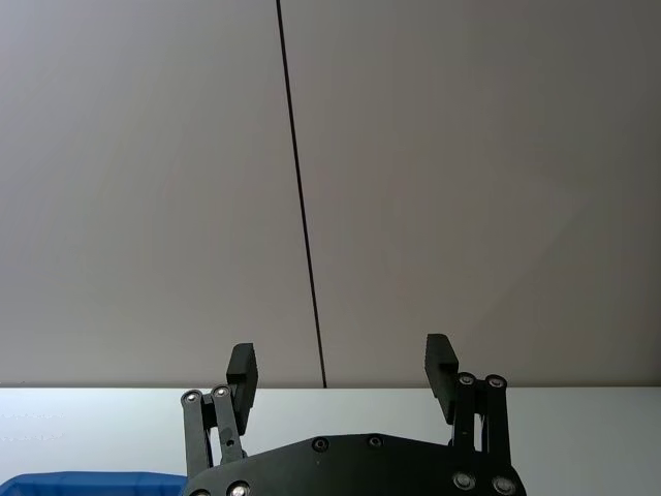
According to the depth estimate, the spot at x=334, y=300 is 52.1 cm from the camera.
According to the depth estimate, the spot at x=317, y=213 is 49.1 cm from the camera.
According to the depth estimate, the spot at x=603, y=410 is 45.2 cm from the camera.
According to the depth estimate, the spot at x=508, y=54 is 40.1 cm from the camera.
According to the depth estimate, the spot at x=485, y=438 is 13.5 cm from the camera.
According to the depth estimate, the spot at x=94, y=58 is 48.0 cm from the camera.
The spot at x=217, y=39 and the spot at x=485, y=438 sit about 46.8 cm from each other.
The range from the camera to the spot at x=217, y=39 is 45.0 cm.
